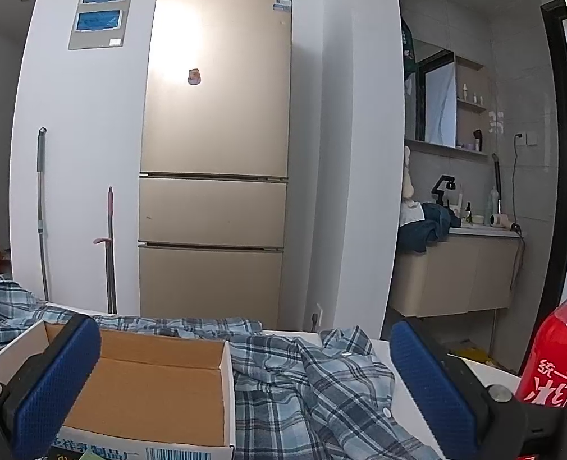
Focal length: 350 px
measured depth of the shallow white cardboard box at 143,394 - 1.0ft
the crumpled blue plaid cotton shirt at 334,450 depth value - 0.8ft
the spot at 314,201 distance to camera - 5.8ft
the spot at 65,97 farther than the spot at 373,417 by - 3.9ft
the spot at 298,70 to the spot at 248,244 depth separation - 1.4ft
